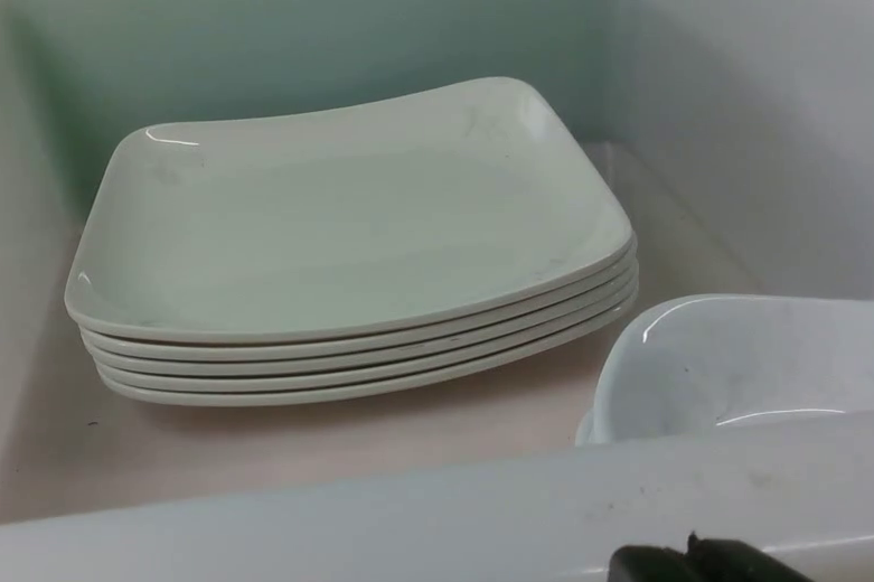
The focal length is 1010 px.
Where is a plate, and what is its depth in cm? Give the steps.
Location: (395, 214)
Endpoints: (77, 256), (602, 181)
Apparent span = sqrt((602 - 77)^2 + (256 - 181)^2) = 530 px
True span: about 23.7 cm
Distance from the camera = focal length * true span / apparent span = 1010 * 23.7 / 530 = 45.2 cm
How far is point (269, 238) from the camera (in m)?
0.485
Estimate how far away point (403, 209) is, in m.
0.494
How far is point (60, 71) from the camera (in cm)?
57.7
